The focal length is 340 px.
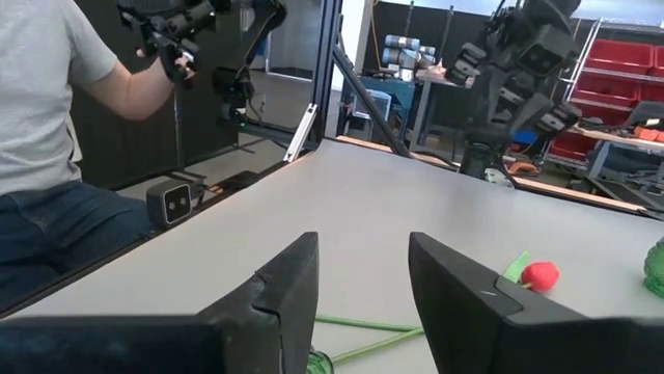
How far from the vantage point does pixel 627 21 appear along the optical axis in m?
3.359

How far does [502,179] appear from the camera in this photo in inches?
27.36

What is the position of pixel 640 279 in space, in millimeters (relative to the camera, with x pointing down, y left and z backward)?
(124, -417, -452)

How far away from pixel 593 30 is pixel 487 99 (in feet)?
13.453

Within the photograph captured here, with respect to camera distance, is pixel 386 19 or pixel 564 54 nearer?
pixel 564 54

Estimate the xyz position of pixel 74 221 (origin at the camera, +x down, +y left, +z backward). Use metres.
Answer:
(0.055, 0.435, -0.557)

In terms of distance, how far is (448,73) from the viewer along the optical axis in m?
0.486

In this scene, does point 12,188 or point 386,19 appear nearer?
point 12,188

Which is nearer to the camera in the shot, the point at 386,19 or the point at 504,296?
the point at 504,296

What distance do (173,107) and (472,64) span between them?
7.862ft

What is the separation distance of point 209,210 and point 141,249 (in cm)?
11.4

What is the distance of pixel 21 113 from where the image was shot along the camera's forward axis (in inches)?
20.51

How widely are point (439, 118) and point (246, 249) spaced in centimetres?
332.7

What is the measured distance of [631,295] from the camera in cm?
41.4

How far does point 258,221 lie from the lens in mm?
454

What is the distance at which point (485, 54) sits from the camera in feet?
1.473

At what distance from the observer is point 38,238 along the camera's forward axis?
1.769ft

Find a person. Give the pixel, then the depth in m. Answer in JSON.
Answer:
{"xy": [62, 156], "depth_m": 0.595}
